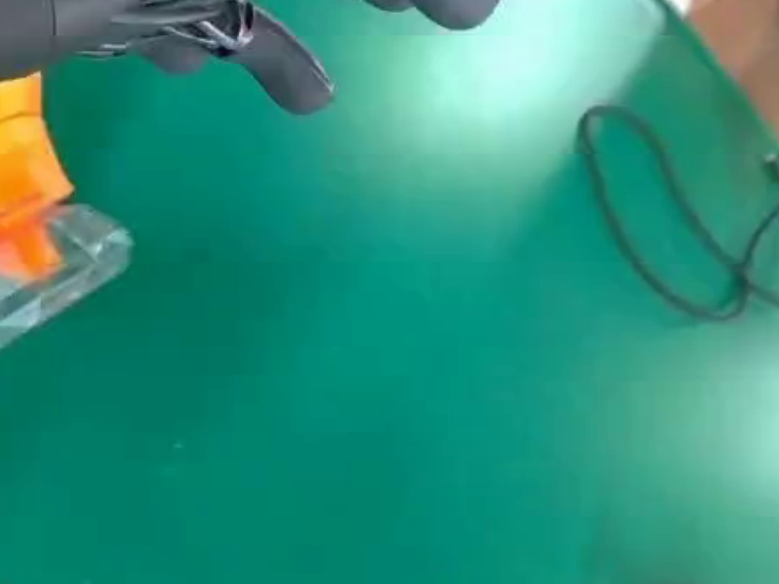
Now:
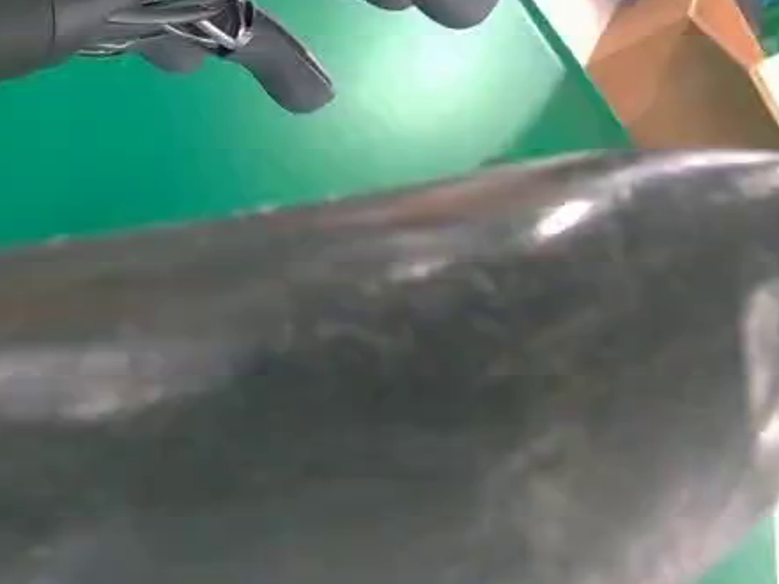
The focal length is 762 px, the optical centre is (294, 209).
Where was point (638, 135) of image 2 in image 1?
[750, 89]
